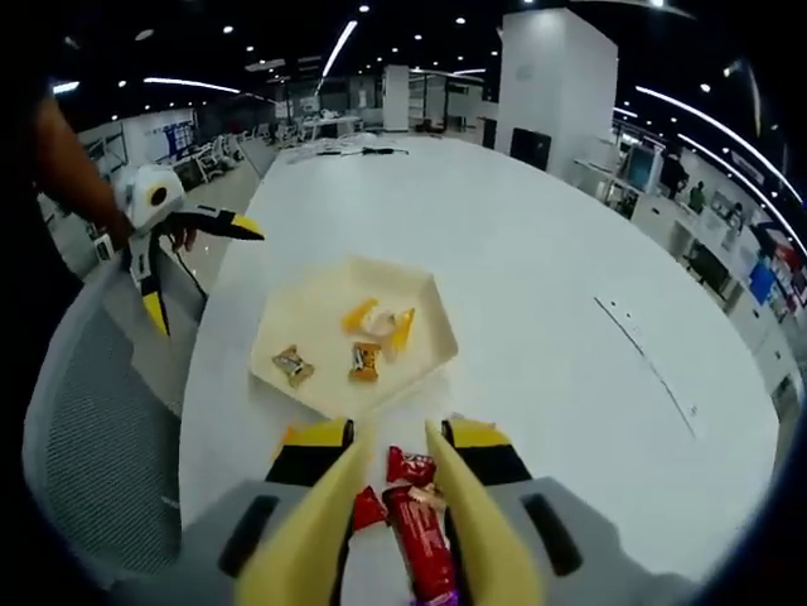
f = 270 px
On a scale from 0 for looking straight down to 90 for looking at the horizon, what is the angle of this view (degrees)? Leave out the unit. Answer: 47
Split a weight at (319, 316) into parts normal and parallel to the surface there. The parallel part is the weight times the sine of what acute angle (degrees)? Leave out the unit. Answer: 1
